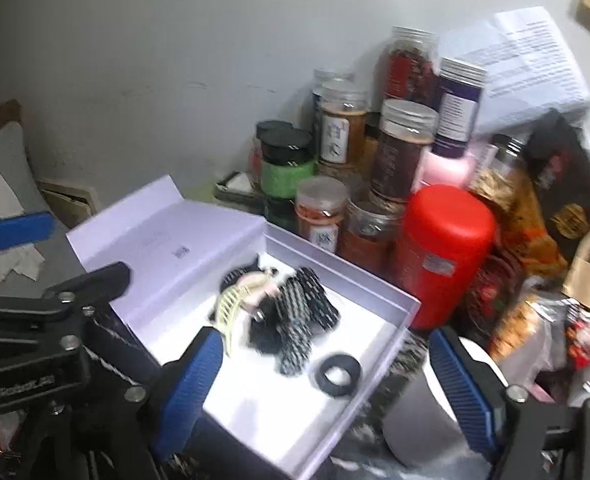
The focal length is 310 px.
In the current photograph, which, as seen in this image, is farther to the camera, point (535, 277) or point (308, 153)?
point (308, 153)

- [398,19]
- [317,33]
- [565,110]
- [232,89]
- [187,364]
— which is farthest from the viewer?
[232,89]

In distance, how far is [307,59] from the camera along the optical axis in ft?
1.375

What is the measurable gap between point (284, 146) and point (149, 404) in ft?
1.097

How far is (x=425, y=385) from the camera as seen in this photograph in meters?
0.176

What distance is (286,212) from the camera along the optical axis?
16.62 inches

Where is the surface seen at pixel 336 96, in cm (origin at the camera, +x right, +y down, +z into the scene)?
(4.6, -17.1, 33.8)

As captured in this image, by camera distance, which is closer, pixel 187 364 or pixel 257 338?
pixel 187 364

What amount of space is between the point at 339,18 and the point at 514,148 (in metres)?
0.302

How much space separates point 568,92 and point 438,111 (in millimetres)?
199

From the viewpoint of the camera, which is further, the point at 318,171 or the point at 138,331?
the point at 318,171

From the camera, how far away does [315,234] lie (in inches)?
14.77

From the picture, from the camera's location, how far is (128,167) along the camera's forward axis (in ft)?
2.199

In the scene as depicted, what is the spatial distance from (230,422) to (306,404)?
0.078 meters

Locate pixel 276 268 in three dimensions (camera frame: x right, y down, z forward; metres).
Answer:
(-0.026, 0.039, 0.424)

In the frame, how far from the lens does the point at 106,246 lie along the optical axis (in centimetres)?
44.4

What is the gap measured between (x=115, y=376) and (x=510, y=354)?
43.0cm

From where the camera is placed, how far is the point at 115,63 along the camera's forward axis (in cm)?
51.4

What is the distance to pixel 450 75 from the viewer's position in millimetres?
281

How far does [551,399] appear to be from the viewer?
22.1 centimetres

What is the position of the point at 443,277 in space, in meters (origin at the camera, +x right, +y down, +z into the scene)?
(0.149, 0.038, 0.285)

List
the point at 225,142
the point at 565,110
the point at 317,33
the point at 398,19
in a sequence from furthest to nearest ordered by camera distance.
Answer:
1. the point at 225,142
2. the point at 317,33
3. the point at 398,19
4. the point at 565,110

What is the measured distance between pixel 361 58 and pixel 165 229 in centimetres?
38.7
